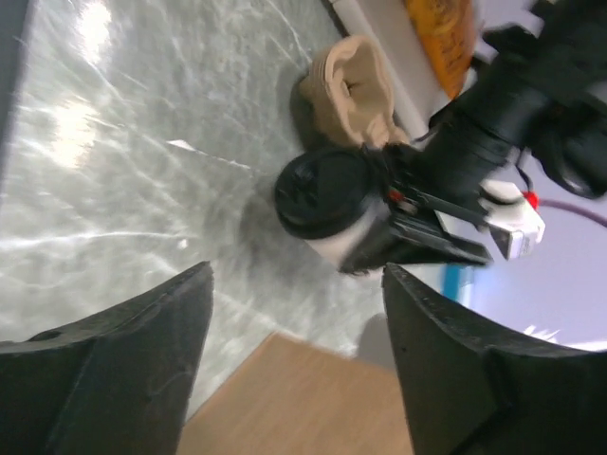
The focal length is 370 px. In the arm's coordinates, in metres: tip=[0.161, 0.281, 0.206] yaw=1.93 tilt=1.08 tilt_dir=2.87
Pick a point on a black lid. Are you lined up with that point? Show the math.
Black lid: at (325, 189)
Going straight down, the gripper lands at: (107, 233)
Error right in the picture ≈ 0.124 m
Error up in the picture ≈ 0.035 m
Picture right, in the arm's axes = (cos(yaw), sin(yaw)) = (cos(1.93), sin(1.93)) = (-0.352, 0.936)
Picture up, in the arm's axes = (-sin(yaw), cos(yaw)) = (-0.936, -0.352)
Move = error right × picture right + error up × picture up = 0.124 × (-0.352, 0.936) + 0.035 × (-0.936, -0.352) = (-0.076, 0.104) m
New position = tip + move = (0.161, 0.281) + (-0.076, 0.104) = (0.085, 0.385) m
Length of the move = √((-0.076)² + 0.104²) = 0.129 m
Lined up (within 0.02 m)? 0.129 ≥ 0.02, so no
